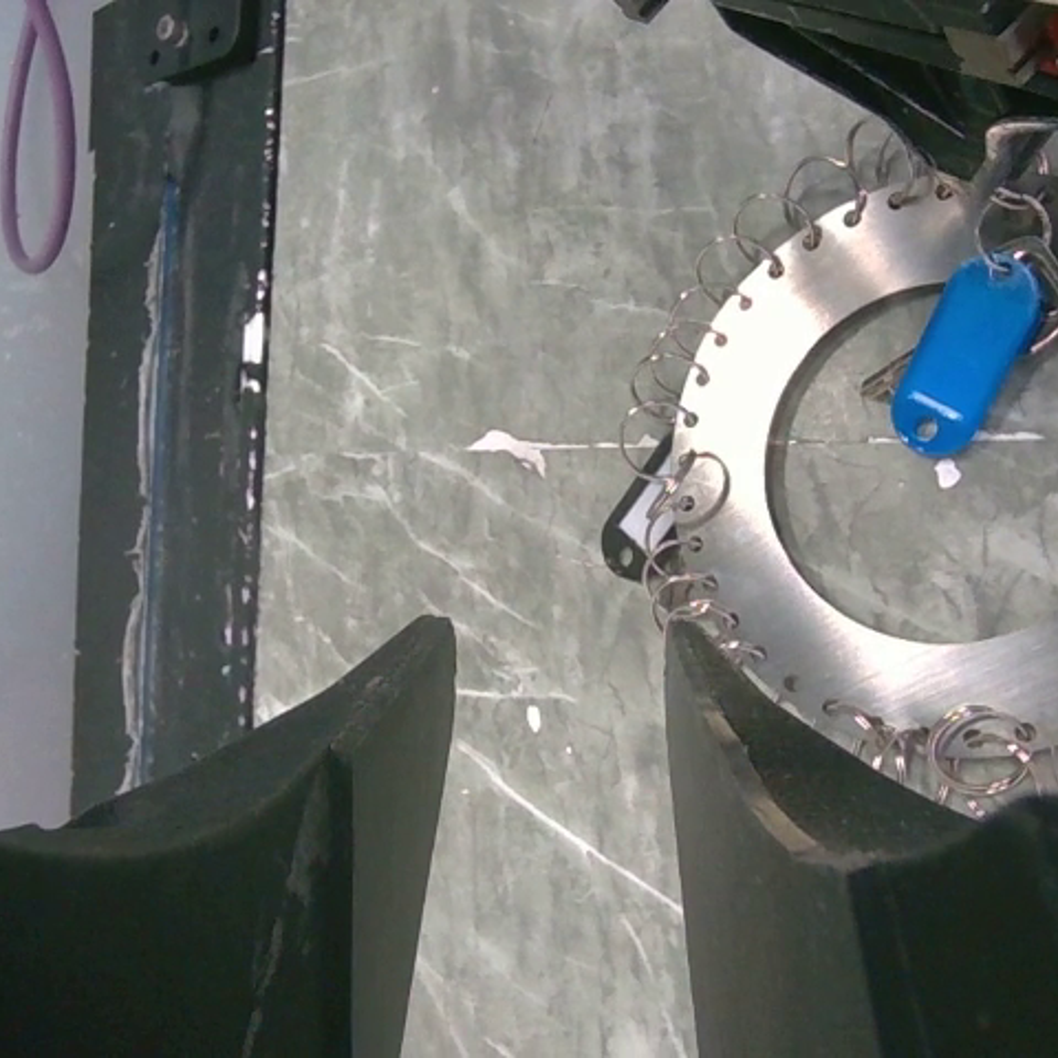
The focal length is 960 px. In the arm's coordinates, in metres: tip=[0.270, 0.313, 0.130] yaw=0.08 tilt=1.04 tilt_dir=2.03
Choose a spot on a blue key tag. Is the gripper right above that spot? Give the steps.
Blue key tag: pixel (990, 307)
Spot straight below the gripper: (814, 621)
Gap right in the image ~ 0.047 m
Gap up in the image ~ 0.072 m
Image right, in the arm's axes = (cos(yaw), sin(yaw)) = (cos(0.08), sin(0.08)) = (0.997, 0.080)
Image up, in the arm's axes = (-sin(yaw), cos(yaw)) = (-0.080, 0.997)
Move = gap right * image right + gap up * image up = 0.047 * (0.997, 0.080) + 0.072 * (-0.080, 0.997) = (0.041, 0.076) m
Goal = tip + move = (0.270, 0.313) + (0.041, 0.076) = (0.311, 0.389) m
Length of the move = sqrt(0.041**2 + 0.076**2) = 0.086 m
Lined up (within 0.02 m)? 0.086 >= 0.02, so no
